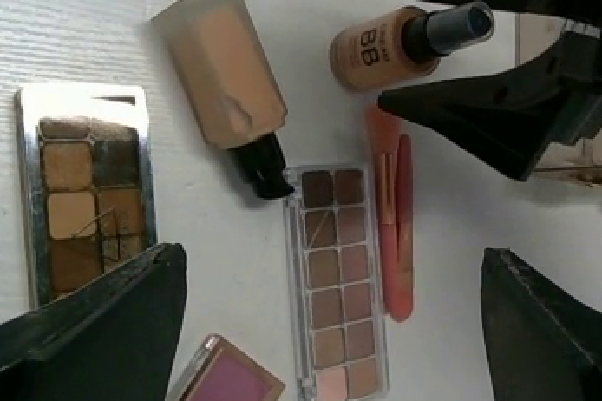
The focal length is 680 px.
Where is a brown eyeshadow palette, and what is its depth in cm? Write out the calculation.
Pixel: (84, 132)
Edges: (25, 195), (151, 186)
Apparent size = √((151 − 25)² + (195 − 186)²) = 126 px
Real size ≈ 5.1 cm
Depth = focal length × real size ÷ apparent size = 680 × 5.1 ÷ 126 = 27.5 cm
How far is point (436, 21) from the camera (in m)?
0.322
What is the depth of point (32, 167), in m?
0.276
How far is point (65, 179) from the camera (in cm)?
28.4
